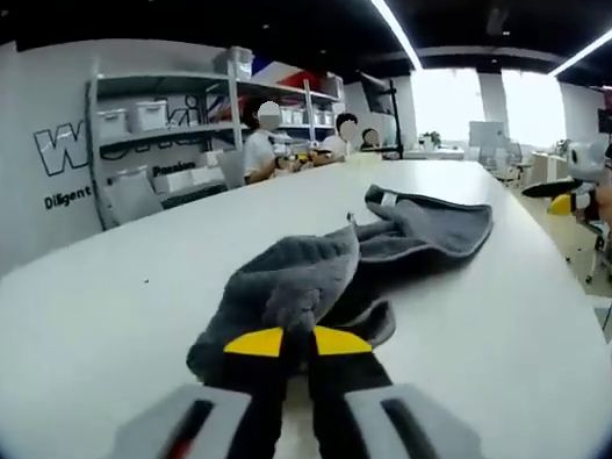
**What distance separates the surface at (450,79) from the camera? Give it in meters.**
About 4.800 m.

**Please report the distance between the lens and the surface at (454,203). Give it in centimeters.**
About 47.9 cm from the camera.

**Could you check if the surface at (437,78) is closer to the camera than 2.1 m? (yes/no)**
No

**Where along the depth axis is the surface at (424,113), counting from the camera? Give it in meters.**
Somewhere near 5.553 m.

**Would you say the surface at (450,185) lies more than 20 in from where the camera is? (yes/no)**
Yes

